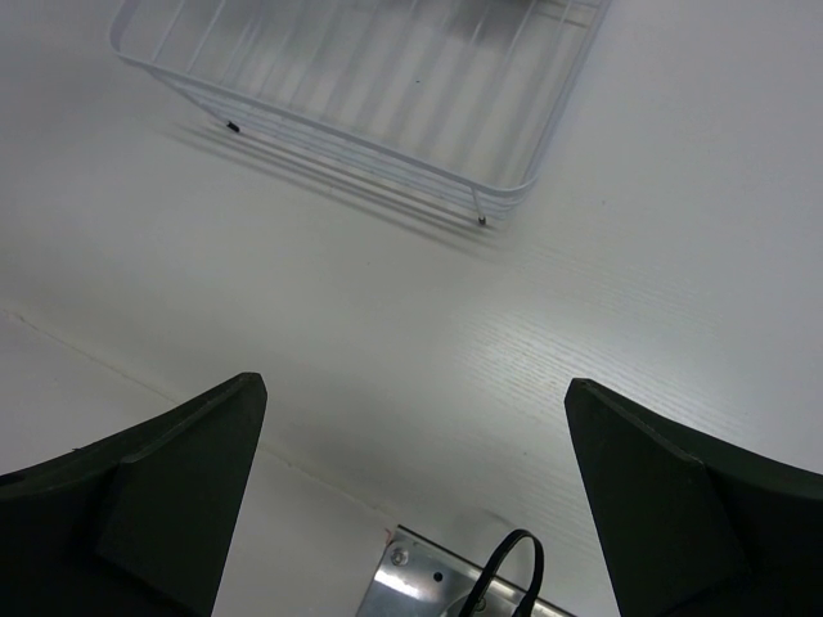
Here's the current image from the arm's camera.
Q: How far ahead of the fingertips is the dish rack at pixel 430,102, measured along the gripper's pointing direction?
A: 32.8 cm
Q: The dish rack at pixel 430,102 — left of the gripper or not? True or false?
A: False
